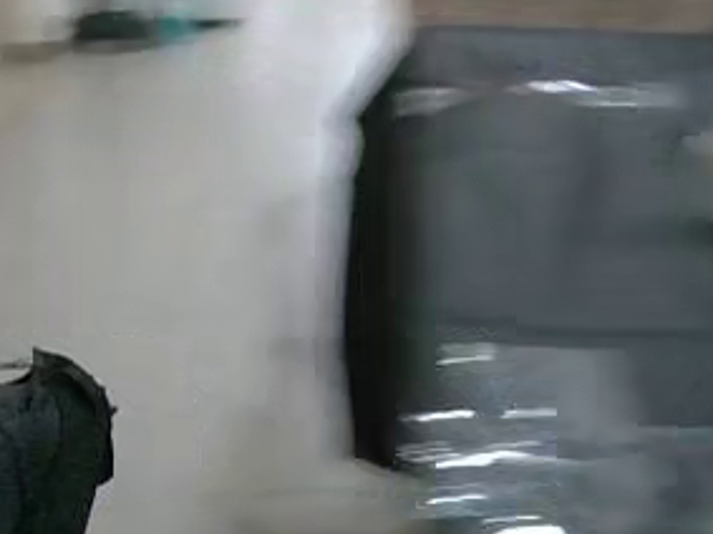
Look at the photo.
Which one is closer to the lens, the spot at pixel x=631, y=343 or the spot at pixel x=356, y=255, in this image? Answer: spot at pixel x=631, y=343
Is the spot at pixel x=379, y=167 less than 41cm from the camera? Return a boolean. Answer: false
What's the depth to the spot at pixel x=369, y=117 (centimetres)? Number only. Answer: 91.0
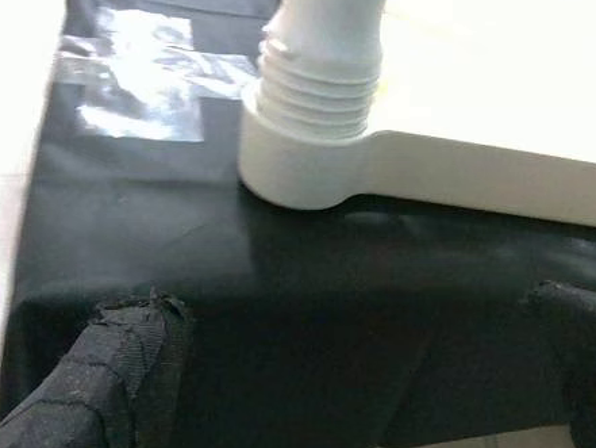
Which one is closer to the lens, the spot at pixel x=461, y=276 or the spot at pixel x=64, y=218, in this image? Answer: spot at pixel x=64, y=218
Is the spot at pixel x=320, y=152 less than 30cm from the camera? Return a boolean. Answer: true
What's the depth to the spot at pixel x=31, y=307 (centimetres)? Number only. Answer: 14.9
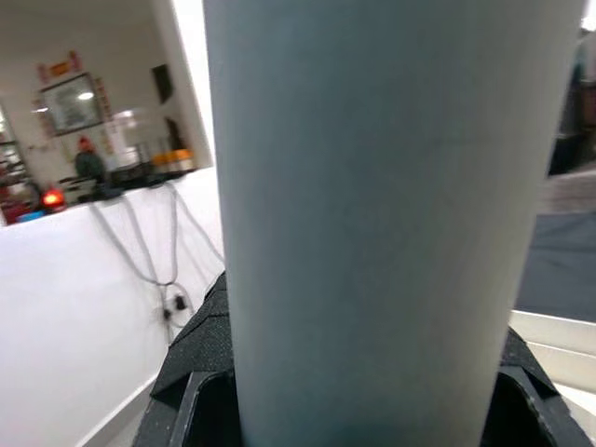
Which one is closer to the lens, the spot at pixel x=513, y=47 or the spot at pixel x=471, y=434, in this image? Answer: spot at pixel x=513, y=47
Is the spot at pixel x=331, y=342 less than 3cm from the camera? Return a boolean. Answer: false
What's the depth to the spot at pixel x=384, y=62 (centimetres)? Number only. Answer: 4.5
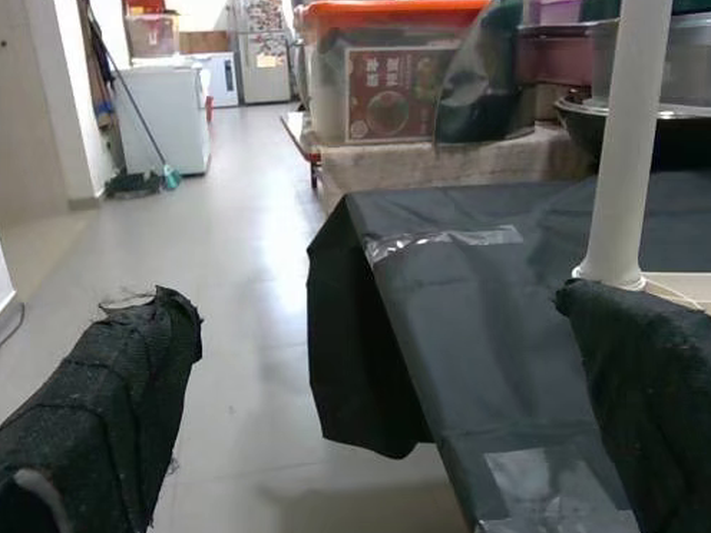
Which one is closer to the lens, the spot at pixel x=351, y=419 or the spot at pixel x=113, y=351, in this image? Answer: spot at pixel x=113, y=351
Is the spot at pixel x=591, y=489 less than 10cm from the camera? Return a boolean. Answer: false
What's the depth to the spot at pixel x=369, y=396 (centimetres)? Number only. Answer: 93.0
